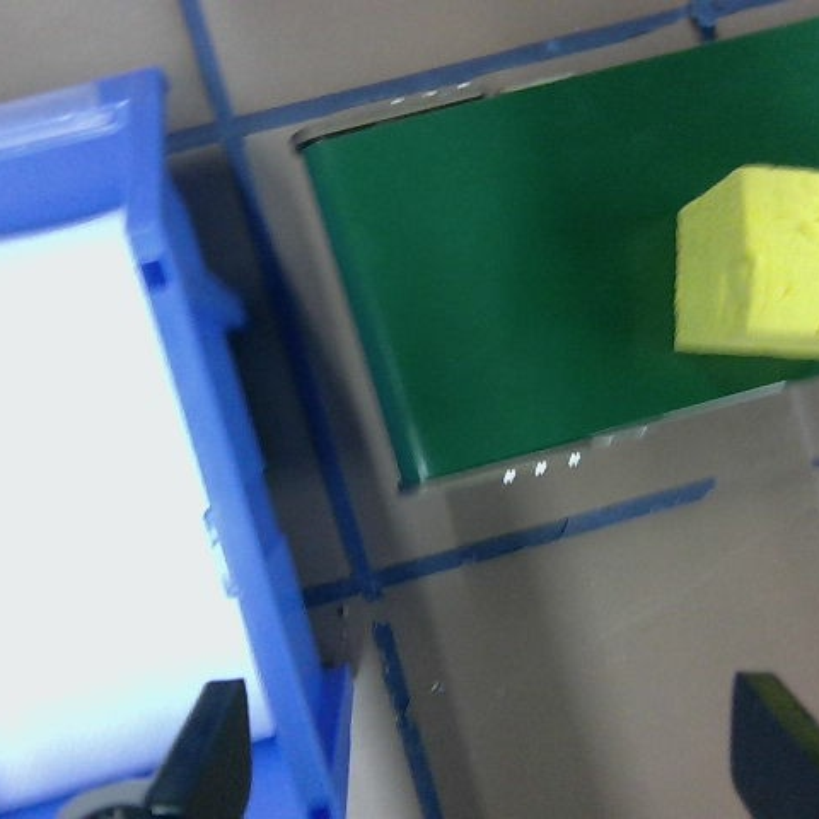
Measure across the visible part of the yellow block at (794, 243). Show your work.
Actual size ≈ 7.4 cm
Endpoints: (791, 359), (797, 168)
Size in pixels = √((797 - 791)² + (359 - 168)²) = 191 px
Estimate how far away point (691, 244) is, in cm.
31.0
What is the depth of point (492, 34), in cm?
38.4
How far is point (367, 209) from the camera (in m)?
0.312
